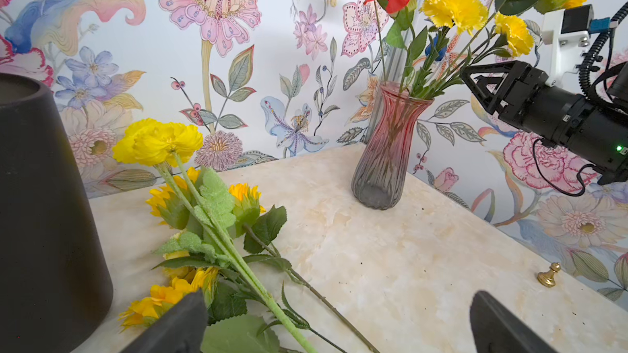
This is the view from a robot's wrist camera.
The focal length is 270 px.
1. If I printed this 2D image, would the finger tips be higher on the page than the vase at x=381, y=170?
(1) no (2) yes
(1) no
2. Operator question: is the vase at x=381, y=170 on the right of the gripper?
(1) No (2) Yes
(2) Yes
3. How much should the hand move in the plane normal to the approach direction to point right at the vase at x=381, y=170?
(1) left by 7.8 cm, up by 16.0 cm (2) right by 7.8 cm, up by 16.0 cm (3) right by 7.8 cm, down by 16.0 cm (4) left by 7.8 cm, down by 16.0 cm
(3) right by 7.8 cm, down by 16.0 cm
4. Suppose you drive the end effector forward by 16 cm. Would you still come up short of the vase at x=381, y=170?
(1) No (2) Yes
(2) Yes
